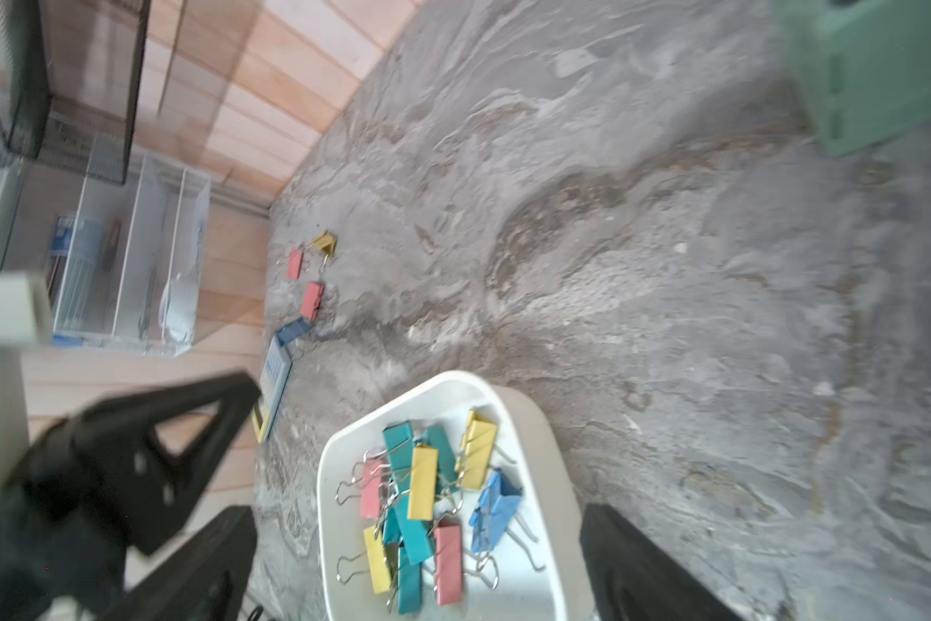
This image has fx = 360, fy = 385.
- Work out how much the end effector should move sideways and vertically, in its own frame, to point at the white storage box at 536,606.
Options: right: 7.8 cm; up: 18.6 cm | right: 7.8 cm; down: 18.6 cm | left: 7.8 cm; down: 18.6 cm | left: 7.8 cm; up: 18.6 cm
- right: 7.8 cm; down: 18.6 cm
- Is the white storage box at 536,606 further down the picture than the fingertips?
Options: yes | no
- yes
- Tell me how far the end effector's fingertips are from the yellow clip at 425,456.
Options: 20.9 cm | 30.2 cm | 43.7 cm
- 20.9 cm
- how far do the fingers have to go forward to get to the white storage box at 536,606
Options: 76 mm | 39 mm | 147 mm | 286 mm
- 76 mm
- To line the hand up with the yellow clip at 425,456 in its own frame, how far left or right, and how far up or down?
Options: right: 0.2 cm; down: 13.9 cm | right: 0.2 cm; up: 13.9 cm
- right: 0.2 cm; down: 13.9 cm
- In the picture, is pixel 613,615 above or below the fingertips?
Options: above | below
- below
